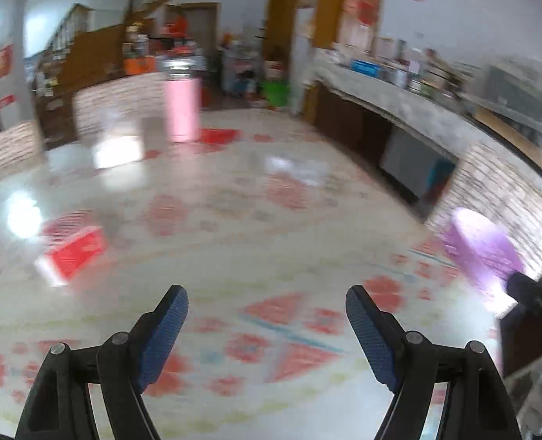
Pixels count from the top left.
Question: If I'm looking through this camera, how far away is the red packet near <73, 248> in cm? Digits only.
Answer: 20.7

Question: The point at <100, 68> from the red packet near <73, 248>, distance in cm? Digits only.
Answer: 366.5

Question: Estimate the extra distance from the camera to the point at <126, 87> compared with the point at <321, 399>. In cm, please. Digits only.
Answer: 55.8

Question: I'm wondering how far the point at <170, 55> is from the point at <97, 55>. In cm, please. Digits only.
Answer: 126.6

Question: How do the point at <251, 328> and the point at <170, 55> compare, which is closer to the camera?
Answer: point at <251, 328>

